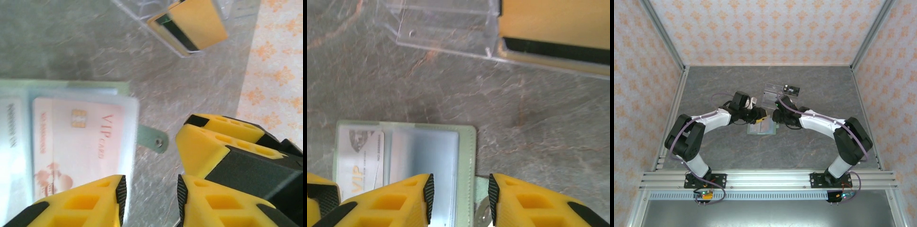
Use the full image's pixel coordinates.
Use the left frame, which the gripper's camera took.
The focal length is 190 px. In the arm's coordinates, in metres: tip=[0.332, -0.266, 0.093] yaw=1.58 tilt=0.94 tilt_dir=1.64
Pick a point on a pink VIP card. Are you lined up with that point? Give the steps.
Pink VIP card: at (80, 146)
Spot straight below the gripper: (75, 142)
Error right in the picture ≈ 0.003 m
Error up in the picture ≈ -0.004 m
Picture right, in the arm's axes = (cos(yaw), sin(yaw)) = (cos(1.58), sin(1.58)) = (-0.009, 1.000)
Picture up, in the arm's axes = (-sin(yaw), cos(yaw)) = (-1.000, -0.009)
Move = error right × picture right + error up × picture up = 0.003 × (-0.009, 1.000) + (-0.004) × (-1.000, -0.009) = (0.004, 0.003) m
New position = tip + move = (0.332, -0.266) + (0.004, 0.003) = (0.336, -0.263) m
Length of the move = √(0.004² + 0.003²) = 0.005 m
Lined up (within 0.02 m)? 0.005 < 0.02, so yes
